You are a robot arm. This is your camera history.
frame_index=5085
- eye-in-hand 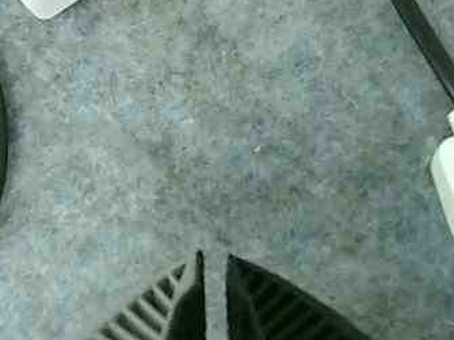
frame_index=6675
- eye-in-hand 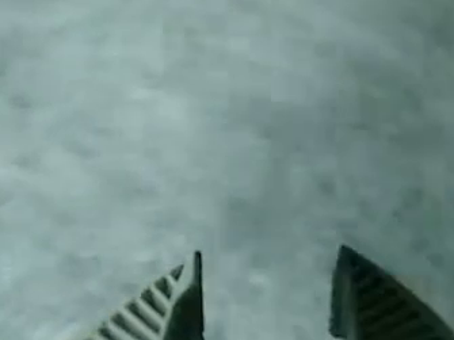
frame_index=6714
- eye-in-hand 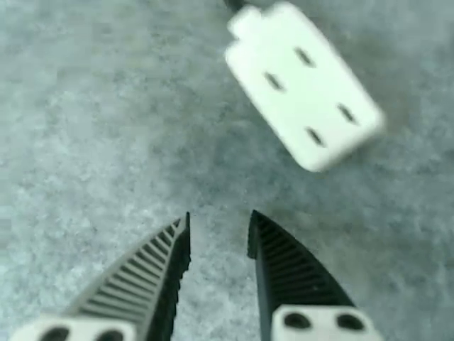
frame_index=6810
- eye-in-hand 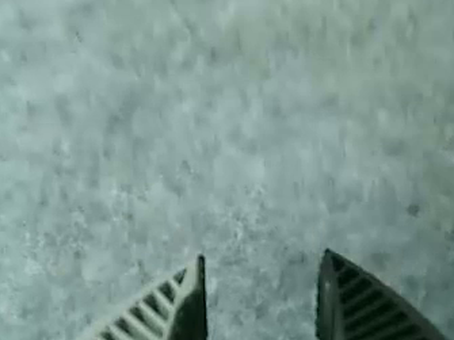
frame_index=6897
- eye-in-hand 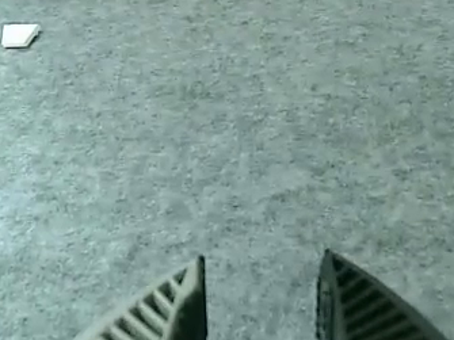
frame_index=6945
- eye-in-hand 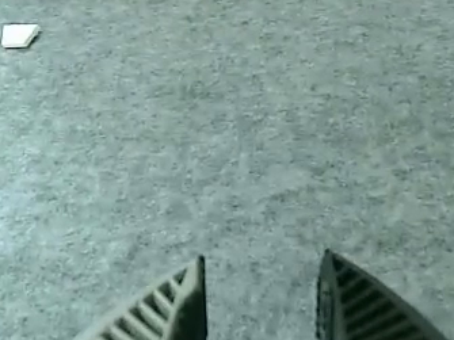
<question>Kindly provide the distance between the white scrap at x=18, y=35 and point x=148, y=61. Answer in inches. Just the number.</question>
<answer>3.3</answer>
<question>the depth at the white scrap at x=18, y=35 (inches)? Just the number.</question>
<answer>13.1</answer>
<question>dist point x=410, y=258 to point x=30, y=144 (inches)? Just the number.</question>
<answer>6.4</answer>
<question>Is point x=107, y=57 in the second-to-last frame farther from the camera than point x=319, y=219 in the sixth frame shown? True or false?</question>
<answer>true</answer>
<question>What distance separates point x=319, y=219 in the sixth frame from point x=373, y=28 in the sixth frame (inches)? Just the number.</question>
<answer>4.9</answer>
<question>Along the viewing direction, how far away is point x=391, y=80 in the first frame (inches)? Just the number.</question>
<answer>6.6</answer>
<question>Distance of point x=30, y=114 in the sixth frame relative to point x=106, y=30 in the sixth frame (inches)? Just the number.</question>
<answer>2.8</answer>
